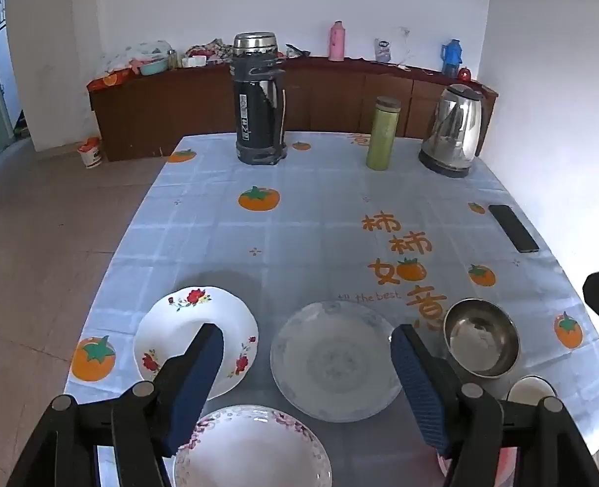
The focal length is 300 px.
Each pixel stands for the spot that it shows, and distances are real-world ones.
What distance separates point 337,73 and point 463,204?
74.30 inches

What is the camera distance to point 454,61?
6.933 ft

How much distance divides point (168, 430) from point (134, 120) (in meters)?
2.90

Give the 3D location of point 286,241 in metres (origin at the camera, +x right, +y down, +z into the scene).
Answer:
(-0.024, -0.003, 0.555)

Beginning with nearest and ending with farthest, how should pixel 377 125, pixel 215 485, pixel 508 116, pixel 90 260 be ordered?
pixel 215 485 → pixel 377 125 → pixel 90 260 → pixel 508 116

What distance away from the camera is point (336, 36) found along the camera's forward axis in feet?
6.84

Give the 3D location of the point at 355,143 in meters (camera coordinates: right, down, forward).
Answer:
(0.169, -0.305, 0.874)

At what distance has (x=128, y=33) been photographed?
2031 mm

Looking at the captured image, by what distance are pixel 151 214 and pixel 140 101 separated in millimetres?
2208

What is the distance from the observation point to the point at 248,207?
628 mm

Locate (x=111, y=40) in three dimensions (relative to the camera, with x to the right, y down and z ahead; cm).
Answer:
(-186.0, -200.1, 204.2)

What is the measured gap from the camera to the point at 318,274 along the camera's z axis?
0.50 meters

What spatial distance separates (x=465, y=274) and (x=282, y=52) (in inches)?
98.65

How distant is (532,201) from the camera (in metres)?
1.76

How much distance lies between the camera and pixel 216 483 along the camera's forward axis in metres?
0.26

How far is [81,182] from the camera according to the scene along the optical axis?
2297 mm

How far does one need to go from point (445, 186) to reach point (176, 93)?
229.6 centimetres

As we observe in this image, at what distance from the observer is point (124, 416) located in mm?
62

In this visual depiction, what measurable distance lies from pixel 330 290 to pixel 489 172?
71.6cm

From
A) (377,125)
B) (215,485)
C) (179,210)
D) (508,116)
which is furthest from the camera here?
(508,116)

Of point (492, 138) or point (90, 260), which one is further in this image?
point (492, 138)

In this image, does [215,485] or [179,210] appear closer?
[215,485]

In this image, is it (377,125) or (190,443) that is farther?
(377,125)
